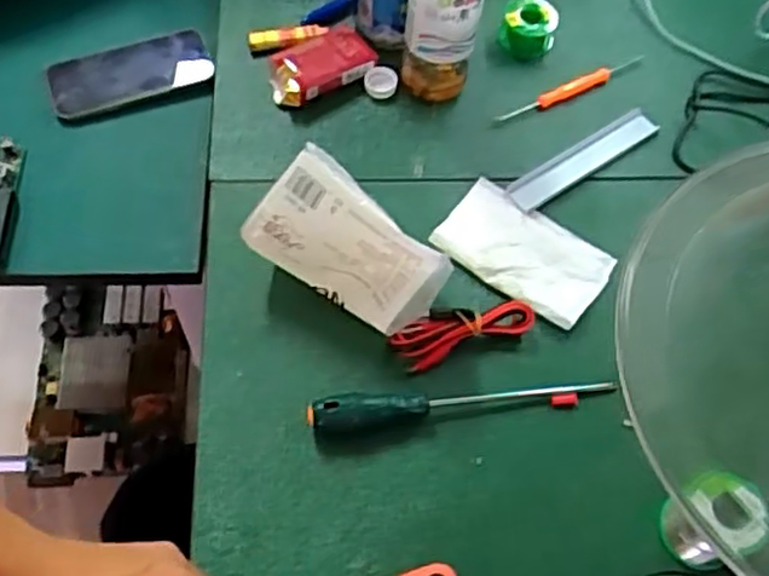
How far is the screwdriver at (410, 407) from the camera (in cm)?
60.3
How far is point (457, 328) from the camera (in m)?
0.62
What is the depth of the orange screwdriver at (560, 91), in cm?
77.0
